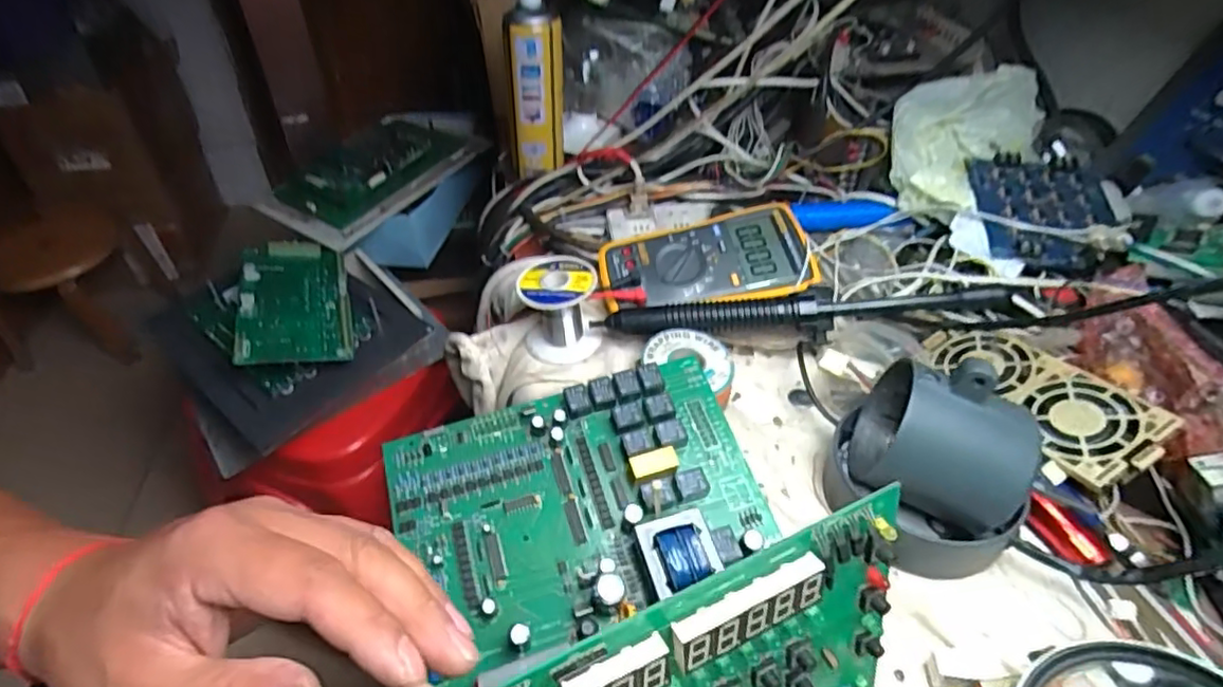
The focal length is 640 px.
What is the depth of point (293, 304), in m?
0.743
